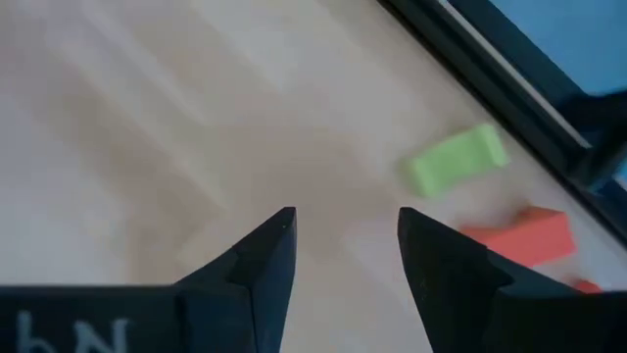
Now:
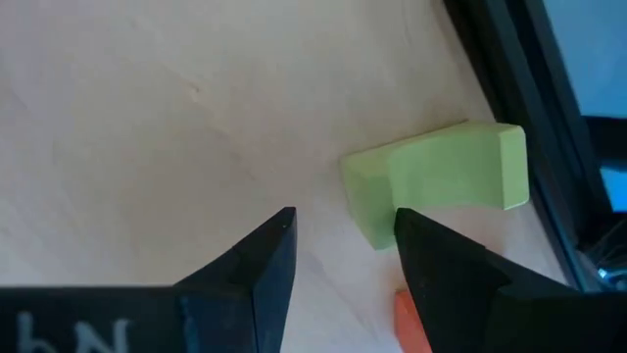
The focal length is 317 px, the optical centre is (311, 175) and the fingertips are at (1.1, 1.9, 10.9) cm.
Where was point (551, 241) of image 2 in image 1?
[557, 179]
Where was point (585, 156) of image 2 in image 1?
[547, 119]
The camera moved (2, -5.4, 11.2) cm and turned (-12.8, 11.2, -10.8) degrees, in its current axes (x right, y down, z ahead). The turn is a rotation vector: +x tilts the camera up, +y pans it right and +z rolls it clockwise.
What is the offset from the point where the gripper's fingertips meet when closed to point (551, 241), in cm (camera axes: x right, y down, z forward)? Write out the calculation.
Match in image 1: (557, 179)
Lens distortion: small
Without the rotation = (557, 179) rotated by (12.8, -11.2, 10.8) degrees = (473, 147)
Disparity in y = 147 - 241 = -94 px
Pixels from centre = 147 - 175 = -28 px
Depth = (focal length · move down - pixels from centre · move ahead) / disparity = (317 · (-5.4) - (-28) · 11.2) / (-94) = (-1711.8 - (-313.6)) / (-94) = -1398.2 / (-94) = 14.9 cm
Right of the camera ≈ 11.4 cm
Down from the camera ≈ 3.2 cm
From the fingertips = (right, down, depth) - fingertips = (11.4, 3.2, 14.9) - (1.1, 1.9, 10.9) = (10.3, 1.3, 4.0) cm
If I closed now, would that point be between the fingertips? no
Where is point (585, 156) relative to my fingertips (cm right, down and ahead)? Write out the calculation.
Match in image 1: (547, 119)
Lens distortion: small
Without the rotation = (547, 119) rotated by (12.8, -11.2, 10.8) degrees = (482, 91)
Disparity in x = 482 - 585 = -103 px
Pixels from centre = 482 - 311 = 171 px
Depth = (focal length · move right - pixels from centre · move ahead) / disparity = (317 · 2 - 171 · 11.2) / (-103) = (634 - 1915.2) / (-103) = -1281.2 / (-103) = 12.4 cm
Right of the camera = (x - centre x) · depth / focal length = (585 - 311) · 12.4 / 317 = 10.7 cm
Down from the camera = (y - centre y) · depth / focal length = (156 - 175) · 12.4 / 317 = -0.7 cm
From the fingertips = (right, down, depth) - fingertips = (10.7, -0.7, 12.4) - (1.1, 1.9, 10.9) = (9.6, -2.6, 1.5) cm
If I closed now, would that point be between the fingertips? no
